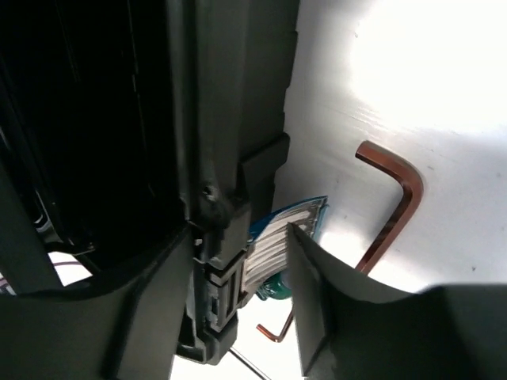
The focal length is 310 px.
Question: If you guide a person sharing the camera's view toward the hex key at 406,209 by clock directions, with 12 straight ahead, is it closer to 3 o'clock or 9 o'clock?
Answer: 3 o'clock

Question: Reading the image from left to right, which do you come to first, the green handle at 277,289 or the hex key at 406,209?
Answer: The green handle

